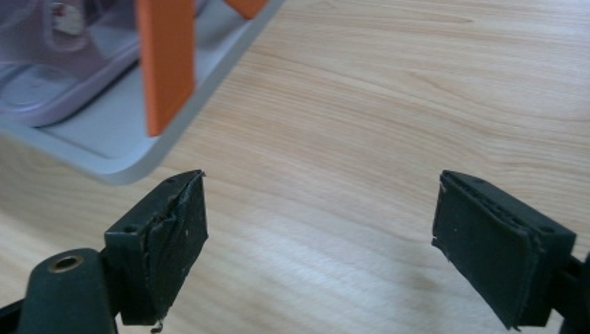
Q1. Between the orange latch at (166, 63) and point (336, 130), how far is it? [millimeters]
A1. Somewhere around 94 millimeters.

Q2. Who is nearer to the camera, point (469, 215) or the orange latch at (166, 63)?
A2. Going with point (469, 215).

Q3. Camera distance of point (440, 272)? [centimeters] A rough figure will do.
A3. The depth is 12 centimeters.

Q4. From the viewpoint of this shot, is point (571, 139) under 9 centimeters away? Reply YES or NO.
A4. NO

